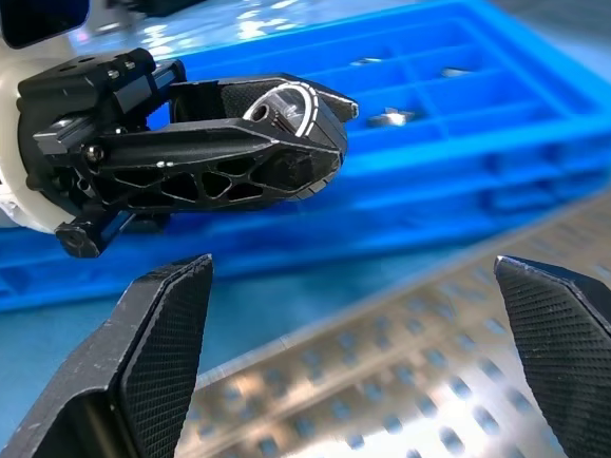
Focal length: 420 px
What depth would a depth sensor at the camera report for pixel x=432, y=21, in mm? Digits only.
288
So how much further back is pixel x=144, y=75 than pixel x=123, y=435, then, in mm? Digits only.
94
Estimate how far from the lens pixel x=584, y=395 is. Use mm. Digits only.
70
